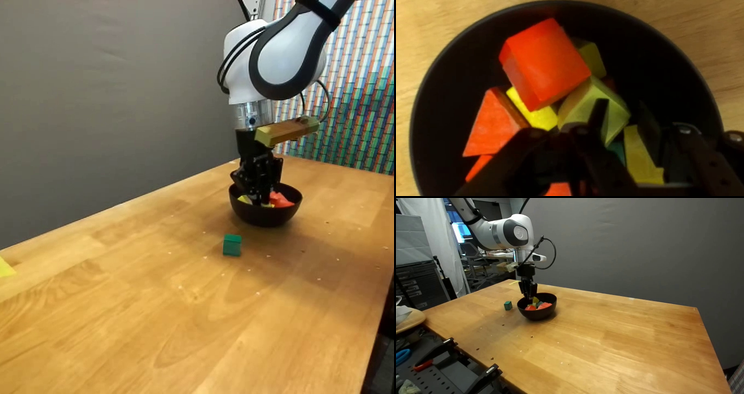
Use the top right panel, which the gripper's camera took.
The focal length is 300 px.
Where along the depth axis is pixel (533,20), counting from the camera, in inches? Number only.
6.2

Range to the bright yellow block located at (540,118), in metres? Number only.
0.175

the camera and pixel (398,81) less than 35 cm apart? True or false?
true

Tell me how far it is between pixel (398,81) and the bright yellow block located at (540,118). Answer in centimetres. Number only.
13.4

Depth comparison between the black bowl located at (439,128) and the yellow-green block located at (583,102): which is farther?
black bowl

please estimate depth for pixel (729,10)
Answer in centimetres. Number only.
19.4

